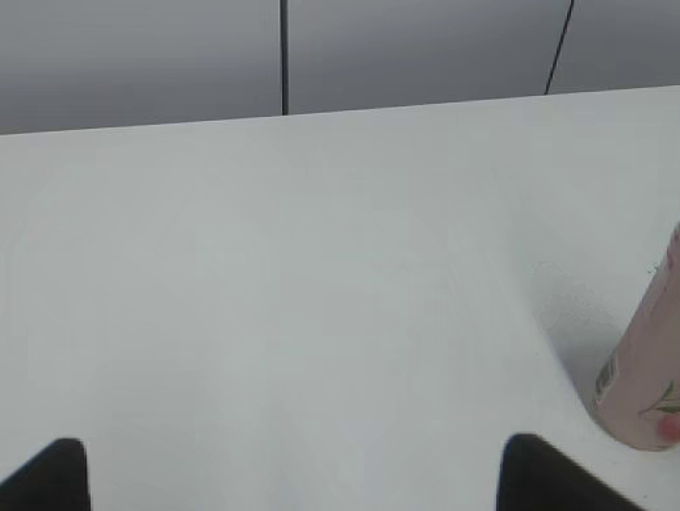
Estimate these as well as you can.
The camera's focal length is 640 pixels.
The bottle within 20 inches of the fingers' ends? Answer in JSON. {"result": true}
